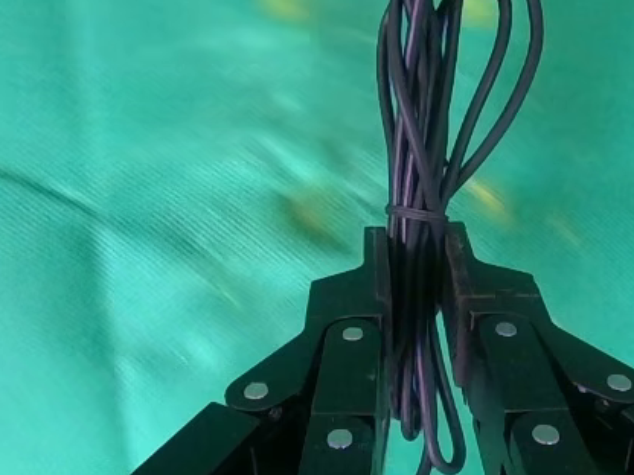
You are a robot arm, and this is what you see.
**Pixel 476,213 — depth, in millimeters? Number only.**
215

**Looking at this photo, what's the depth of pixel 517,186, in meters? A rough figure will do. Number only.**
0.22

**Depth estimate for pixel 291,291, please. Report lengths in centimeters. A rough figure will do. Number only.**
21

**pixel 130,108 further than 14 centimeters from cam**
yes

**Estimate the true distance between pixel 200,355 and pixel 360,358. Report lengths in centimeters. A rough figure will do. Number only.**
11

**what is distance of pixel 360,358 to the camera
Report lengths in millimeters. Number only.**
106

